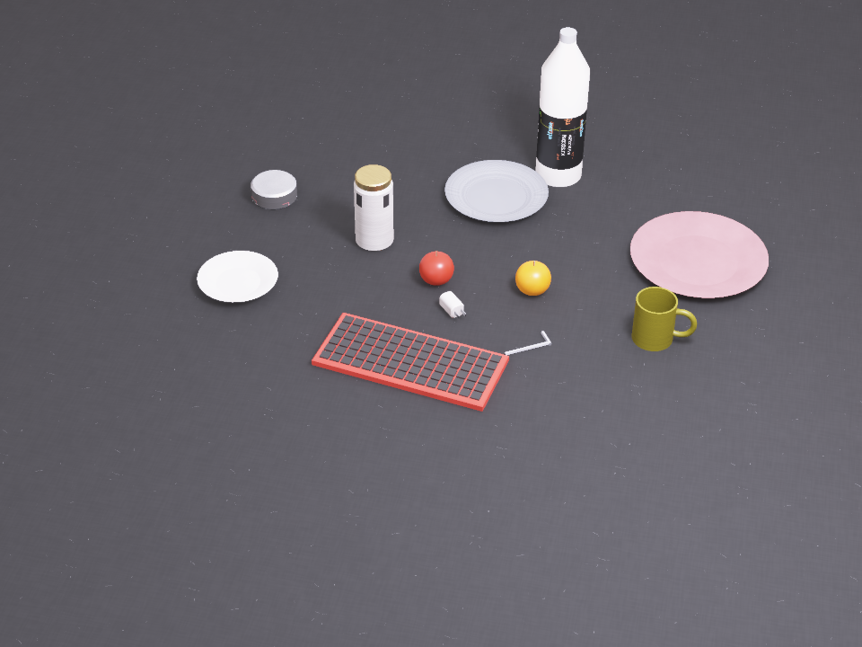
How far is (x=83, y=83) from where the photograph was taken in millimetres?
3309

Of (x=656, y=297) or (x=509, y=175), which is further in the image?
(x=509, y=175)

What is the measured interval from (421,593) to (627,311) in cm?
71.4

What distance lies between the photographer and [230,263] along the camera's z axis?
9.378ft

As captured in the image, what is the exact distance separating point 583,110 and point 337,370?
705 mm

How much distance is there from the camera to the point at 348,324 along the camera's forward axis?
2.725m

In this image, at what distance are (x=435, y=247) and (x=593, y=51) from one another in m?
0.746

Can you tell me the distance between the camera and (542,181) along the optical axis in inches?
119.37

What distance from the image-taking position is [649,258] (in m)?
2.874

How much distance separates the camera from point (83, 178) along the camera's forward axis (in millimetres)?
3062

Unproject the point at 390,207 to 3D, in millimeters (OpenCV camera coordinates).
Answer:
(-72, -206, 2849)

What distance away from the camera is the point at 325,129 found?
3.187m

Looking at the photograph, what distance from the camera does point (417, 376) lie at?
2633 mm

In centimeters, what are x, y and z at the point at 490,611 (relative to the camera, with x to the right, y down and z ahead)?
(8.5, 41.0, 229.0)

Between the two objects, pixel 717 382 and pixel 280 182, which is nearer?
pixel 717 382

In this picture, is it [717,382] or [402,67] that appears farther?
[402,67]

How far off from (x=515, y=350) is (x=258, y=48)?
3.536 ft
